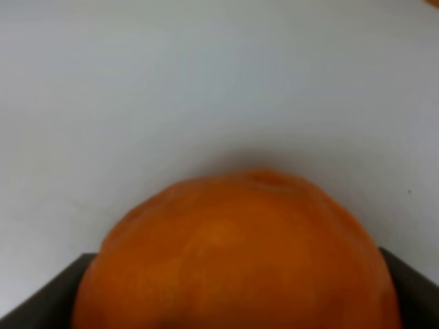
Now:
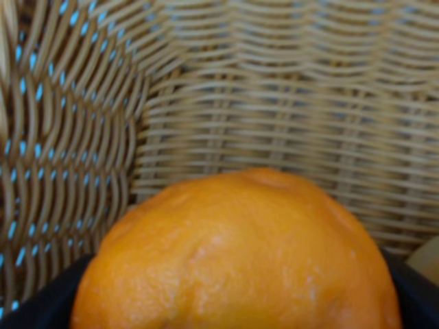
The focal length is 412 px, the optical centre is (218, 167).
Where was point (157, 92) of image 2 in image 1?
out of view
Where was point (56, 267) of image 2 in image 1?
on the gripper
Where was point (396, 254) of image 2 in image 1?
on the gripper
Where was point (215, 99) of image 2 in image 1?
out of view
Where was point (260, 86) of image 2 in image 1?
out of view
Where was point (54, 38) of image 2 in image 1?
out of view
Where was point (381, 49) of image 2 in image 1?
out of view
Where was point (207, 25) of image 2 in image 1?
out of view
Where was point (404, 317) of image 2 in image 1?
on the gripper
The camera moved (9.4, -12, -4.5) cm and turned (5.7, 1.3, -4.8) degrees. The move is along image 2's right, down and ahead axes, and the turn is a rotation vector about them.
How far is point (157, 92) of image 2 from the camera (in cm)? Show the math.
In image 1: out of view, so can't triangulate
Depth by eye ≈ 16.0 cm
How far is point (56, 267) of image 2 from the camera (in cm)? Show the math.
In image 1: it moves with the camera, so can't triangulate
Depth by eye ≈ 10.6 cm
